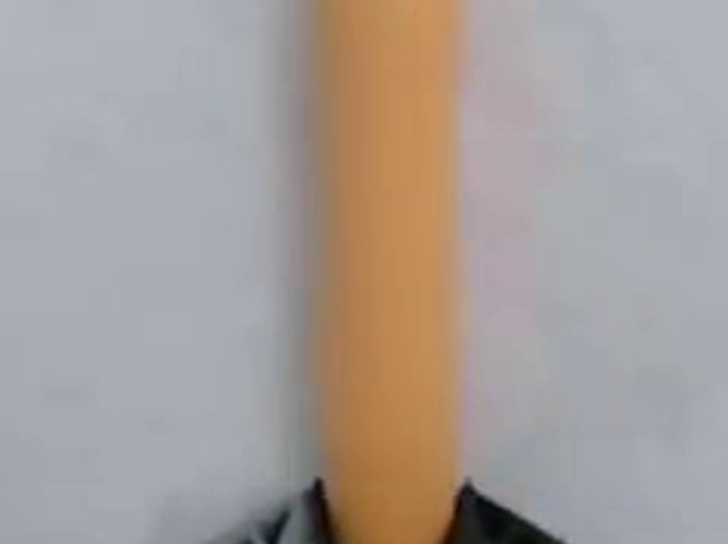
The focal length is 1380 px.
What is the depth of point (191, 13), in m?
0.13
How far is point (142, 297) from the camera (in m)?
0.14
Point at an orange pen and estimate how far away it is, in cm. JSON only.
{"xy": [383, 136], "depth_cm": 12.9}
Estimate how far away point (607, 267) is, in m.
0.13
